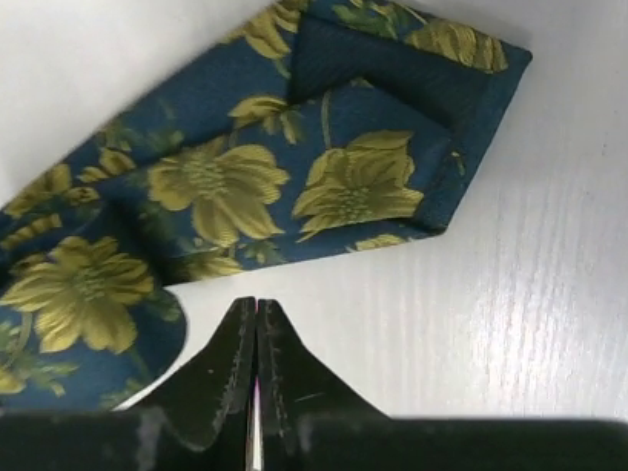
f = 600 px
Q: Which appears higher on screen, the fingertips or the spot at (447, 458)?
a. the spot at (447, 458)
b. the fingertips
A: b
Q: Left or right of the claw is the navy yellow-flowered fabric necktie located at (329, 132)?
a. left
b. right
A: b
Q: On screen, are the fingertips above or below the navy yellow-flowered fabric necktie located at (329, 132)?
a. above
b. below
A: b
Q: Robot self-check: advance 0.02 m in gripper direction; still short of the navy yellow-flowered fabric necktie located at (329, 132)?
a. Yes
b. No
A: a
